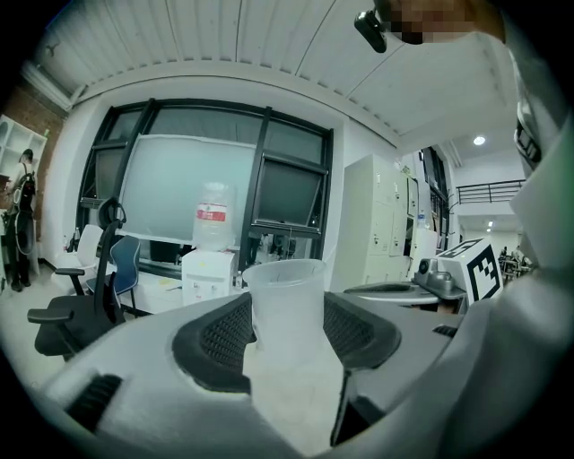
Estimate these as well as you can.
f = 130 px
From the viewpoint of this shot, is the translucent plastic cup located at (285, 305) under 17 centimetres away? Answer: yep
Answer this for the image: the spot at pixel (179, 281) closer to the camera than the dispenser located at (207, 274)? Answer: nope
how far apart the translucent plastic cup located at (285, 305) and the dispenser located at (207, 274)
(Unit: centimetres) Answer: 82.6 centimetres
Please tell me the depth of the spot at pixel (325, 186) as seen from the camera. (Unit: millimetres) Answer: 1642 millimetres
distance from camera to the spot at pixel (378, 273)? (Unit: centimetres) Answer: 103.6 centimetres
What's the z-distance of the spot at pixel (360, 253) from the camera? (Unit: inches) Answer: 41.8 inches
